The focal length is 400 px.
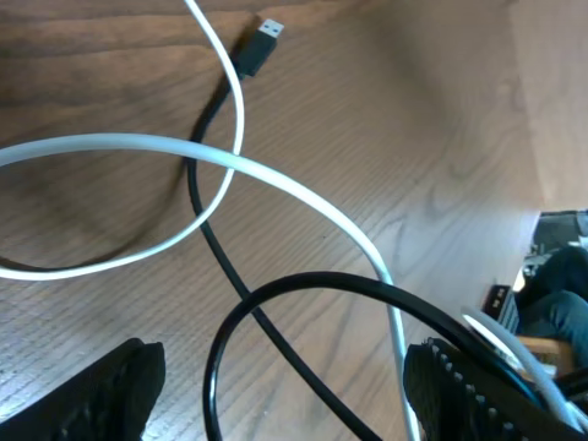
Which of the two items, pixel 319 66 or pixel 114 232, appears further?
pixel 319 66

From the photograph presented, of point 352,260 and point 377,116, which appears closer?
point 352,260

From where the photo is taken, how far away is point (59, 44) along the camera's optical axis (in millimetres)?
160

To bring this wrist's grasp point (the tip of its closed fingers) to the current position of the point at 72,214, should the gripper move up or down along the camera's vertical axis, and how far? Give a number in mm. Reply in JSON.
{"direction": "up", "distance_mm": 36}

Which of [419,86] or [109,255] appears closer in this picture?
[109,255]

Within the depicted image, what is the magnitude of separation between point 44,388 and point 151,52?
6.08 inches

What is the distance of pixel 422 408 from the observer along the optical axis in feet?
0.32

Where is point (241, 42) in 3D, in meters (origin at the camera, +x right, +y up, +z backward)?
(-0.031, 0.106, -0.235)

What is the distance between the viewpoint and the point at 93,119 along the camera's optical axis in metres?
0.17

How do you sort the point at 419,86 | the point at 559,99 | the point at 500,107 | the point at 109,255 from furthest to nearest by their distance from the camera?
1. the point at 559,99
2. the point at 500,107
3. the point at 419,86
4. the point at 109,255

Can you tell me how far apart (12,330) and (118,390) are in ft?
0.32

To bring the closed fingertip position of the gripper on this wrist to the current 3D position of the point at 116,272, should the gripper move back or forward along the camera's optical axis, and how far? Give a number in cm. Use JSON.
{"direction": "forward", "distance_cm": 7.9}

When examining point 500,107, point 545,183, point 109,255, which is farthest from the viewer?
point 545,183

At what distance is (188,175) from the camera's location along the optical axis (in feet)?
0.66

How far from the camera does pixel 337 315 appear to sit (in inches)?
11.43

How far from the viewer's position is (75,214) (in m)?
0.16

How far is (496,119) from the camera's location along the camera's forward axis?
0.61 meters

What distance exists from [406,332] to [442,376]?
0.30 m

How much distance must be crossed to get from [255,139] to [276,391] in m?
0.15

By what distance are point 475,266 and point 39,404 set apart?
1.713 ft

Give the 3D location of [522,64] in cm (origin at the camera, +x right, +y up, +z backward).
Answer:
(40.7, 27.9, -71.1)

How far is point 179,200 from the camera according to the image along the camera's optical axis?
19.9cm

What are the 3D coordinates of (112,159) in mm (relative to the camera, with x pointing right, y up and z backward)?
(-81, 27, -174)

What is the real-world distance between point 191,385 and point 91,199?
0.10 meters

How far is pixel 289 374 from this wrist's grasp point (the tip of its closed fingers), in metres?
0.17

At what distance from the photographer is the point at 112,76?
176 mm

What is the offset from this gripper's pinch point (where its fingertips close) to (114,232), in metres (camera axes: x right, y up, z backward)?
(-0.077, 0.029, -0.079)
